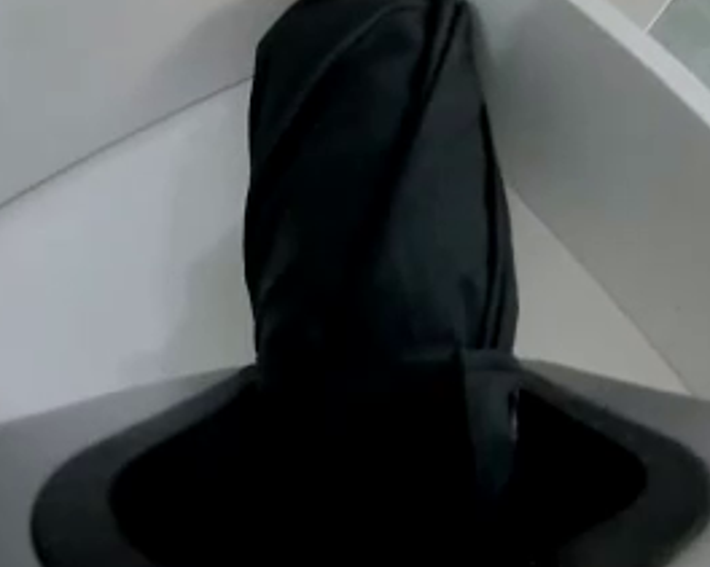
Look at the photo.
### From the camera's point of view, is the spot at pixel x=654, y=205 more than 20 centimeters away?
No.

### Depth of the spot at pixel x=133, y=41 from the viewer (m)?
~0.106 meters.

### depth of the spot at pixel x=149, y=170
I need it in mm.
~136 millimeters.

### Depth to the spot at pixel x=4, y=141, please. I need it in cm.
~10.6 centimeters.

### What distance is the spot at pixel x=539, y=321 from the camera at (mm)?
~122 millimeters.

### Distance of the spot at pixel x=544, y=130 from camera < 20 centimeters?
Yes.

